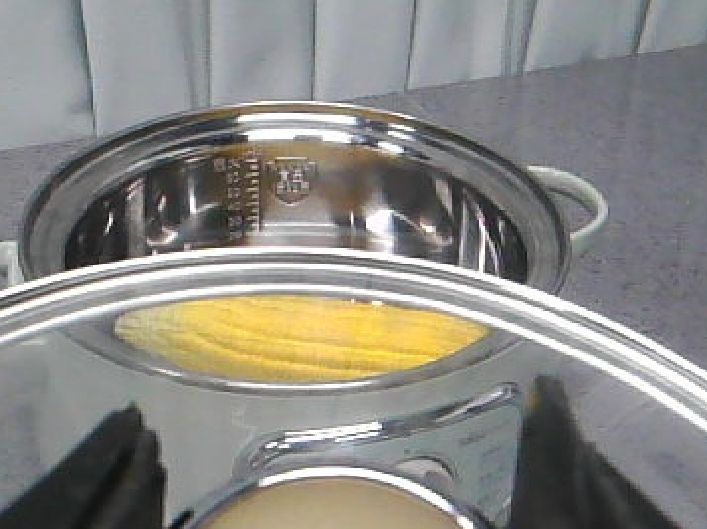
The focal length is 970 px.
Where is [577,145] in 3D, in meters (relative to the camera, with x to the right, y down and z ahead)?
(0.186, -0.098, 0.806)

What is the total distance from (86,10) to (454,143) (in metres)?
0.355

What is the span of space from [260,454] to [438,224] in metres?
0.209

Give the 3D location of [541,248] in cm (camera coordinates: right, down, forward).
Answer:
(8.1, -0.7, 41.7)

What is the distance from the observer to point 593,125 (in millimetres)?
840

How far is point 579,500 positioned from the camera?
10.1cm

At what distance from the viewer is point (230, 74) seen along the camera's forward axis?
2.651 feet

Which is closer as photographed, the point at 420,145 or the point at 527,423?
the point at 527,423

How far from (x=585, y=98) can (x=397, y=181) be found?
1.424 feet

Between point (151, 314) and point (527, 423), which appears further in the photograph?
point (151, 314)

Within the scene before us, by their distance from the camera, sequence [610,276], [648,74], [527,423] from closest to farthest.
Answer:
[527,423] < [610,276] < [648,74]

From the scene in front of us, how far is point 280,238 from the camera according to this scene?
1.785 ft

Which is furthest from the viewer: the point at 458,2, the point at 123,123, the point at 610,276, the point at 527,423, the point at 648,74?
the point at 648,74

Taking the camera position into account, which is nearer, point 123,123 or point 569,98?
point 123,123

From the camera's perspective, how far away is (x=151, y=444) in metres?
0.110

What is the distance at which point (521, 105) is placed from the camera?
0.871 m

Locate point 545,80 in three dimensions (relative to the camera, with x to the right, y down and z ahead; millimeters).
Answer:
(182, -174, 922)

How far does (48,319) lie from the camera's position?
7.13 inches

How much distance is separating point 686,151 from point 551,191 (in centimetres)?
36.2

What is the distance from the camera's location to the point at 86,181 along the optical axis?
44.9 centimetres

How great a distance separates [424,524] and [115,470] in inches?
1.27

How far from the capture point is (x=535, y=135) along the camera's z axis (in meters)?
0.821

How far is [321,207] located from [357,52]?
0.349m
